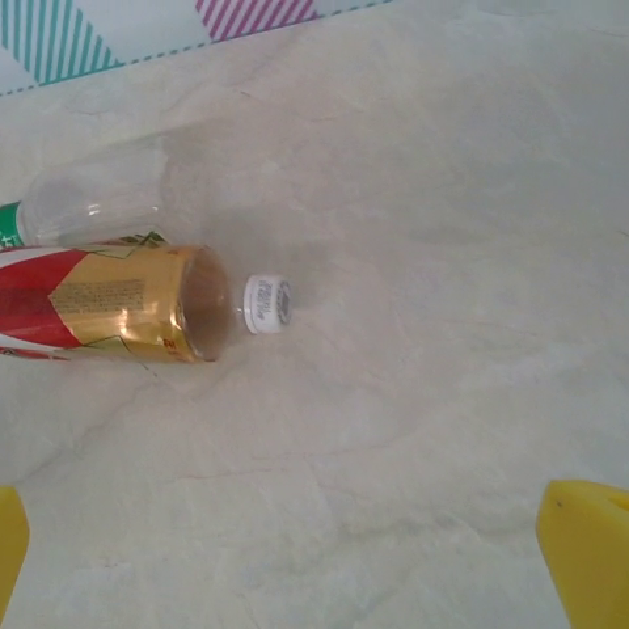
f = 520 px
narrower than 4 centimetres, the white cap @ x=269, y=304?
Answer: yes
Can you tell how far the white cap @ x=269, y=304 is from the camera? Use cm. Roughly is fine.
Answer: 26 centimetres.
